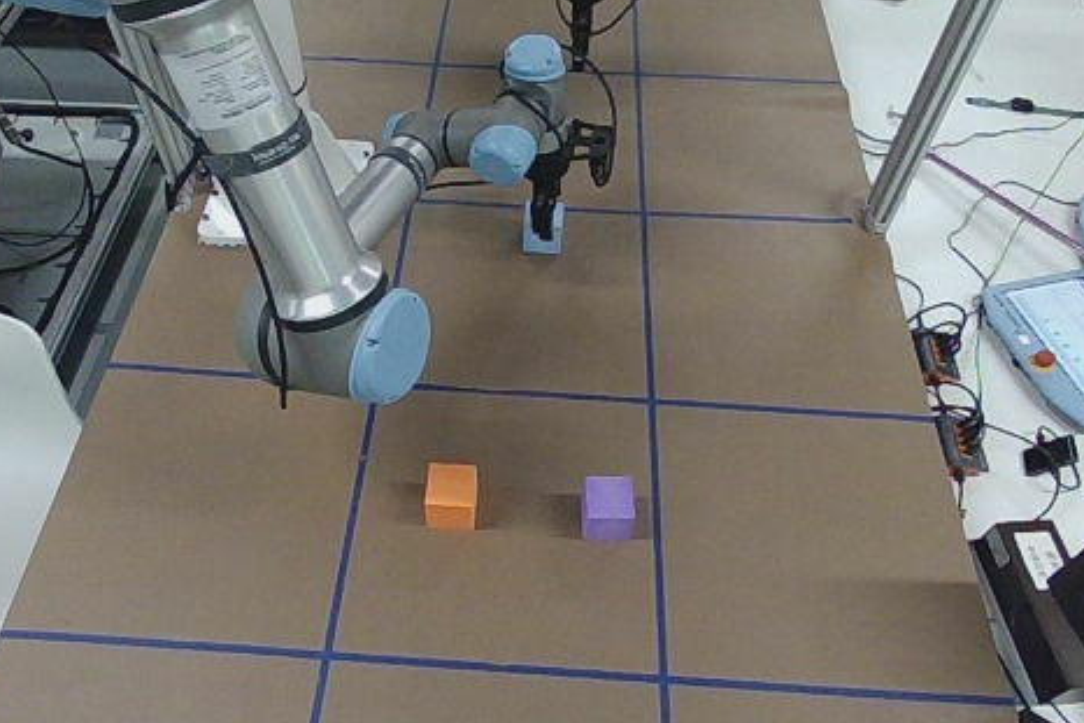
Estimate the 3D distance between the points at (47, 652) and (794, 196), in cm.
132.7
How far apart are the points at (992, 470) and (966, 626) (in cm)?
34.8
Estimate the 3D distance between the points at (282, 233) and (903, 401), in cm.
92.2
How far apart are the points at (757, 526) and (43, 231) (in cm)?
220.6
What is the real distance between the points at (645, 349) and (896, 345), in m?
0.38
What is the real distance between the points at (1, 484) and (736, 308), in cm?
136.9
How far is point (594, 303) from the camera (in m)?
1.34
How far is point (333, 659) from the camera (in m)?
1.02
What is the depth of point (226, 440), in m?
1.20
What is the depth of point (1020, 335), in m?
1.40
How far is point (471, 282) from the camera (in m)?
1.37
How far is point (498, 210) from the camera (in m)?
1.46
